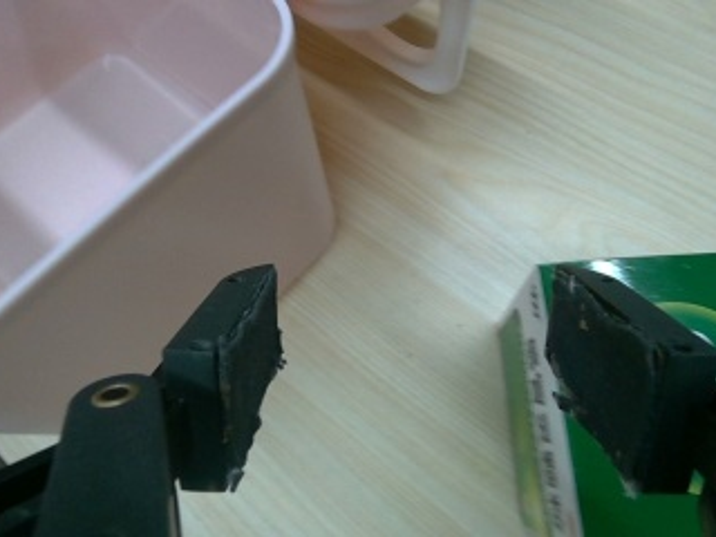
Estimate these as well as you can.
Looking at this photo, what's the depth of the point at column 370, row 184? 259 mm.
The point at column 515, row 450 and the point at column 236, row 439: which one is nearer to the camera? The point at column 236, row 439.
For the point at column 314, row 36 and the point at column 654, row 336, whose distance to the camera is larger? The point at column 314, row 36.
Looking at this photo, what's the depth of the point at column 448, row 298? 231 mm.
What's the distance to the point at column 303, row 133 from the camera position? 161 mm.
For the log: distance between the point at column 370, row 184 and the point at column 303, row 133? 100 mm.
